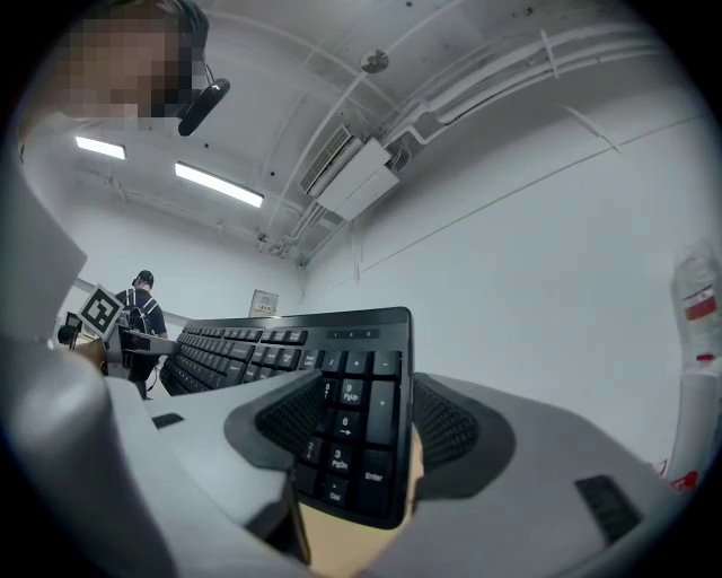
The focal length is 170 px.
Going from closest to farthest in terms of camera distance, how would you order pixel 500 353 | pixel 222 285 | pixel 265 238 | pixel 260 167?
pixel 500 353, pixel 260 167, pixel 222 285, pixel 265 238

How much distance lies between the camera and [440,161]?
2.518 ft

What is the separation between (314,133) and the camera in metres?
1.132

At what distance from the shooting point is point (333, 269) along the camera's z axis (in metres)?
1.444

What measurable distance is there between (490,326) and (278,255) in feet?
9.766

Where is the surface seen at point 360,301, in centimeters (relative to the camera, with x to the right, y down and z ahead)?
(-2.0, 9.5, 113.2)

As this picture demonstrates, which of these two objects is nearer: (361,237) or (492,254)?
(492,254)

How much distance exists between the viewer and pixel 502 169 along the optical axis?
1.735ft

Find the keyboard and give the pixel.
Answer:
(282, 350)

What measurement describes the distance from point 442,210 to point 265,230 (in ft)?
9.064

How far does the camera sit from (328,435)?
0.078m

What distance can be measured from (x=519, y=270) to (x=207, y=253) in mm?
3311

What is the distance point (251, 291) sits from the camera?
7.663 ft

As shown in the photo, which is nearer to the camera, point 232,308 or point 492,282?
point 492,282

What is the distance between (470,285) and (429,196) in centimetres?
51.1

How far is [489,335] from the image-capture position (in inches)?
21.90

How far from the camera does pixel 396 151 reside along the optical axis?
4.116 feet

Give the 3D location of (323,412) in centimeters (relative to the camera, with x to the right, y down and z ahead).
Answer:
(-2.4, 7.5, 8.8)
